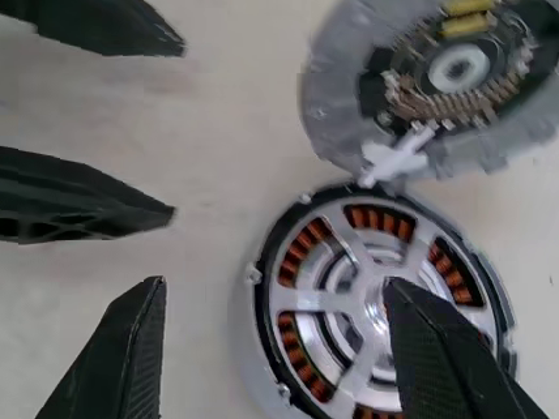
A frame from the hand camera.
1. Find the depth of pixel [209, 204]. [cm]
Estimated at 19.9 cm.
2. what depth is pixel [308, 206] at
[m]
Estimated at 0.175 m.
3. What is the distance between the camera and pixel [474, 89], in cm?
Approximately 16.3 cm.
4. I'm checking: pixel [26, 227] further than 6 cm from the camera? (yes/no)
Yes.
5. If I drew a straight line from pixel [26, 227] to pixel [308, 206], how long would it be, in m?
Straight line: 0.089 m.
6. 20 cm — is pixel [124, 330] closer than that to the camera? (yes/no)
Yes.
